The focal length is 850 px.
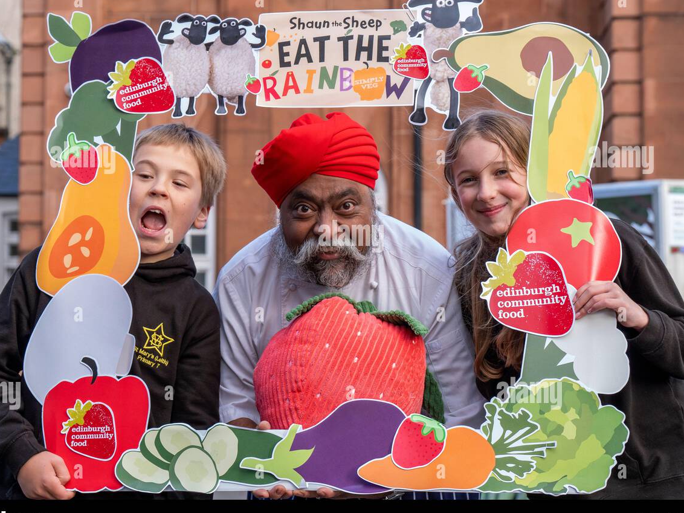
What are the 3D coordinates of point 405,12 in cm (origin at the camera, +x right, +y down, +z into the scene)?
(20, -79, 276)

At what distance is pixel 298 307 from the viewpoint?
105 inches

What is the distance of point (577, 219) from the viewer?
2.64 meters

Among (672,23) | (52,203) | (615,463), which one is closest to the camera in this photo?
(615,463)

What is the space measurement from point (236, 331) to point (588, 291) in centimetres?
113

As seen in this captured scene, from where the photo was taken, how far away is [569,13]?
3.80m

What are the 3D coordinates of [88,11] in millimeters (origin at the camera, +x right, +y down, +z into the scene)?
(-1002, -967, 3382)

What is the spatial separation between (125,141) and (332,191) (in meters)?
0.70

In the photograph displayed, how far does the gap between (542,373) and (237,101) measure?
131 cm

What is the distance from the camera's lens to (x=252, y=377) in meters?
2.81

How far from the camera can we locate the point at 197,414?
8.82ft

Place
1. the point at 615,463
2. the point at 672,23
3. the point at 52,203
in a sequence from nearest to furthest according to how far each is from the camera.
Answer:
1. the point at 615,463
2. the point at 52,203
3. the point at 672,23

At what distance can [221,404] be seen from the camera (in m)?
2.80

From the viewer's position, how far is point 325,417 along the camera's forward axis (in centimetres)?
256

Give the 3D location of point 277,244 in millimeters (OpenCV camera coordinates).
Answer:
(-219, -41, 2876)

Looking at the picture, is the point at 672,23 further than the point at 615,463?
Yes

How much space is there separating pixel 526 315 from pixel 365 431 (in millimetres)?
610

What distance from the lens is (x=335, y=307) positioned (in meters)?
2.62

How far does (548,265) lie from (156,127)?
1349 mm

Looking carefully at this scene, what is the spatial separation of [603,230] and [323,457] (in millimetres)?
1118

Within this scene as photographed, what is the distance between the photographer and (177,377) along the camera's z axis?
108 inches
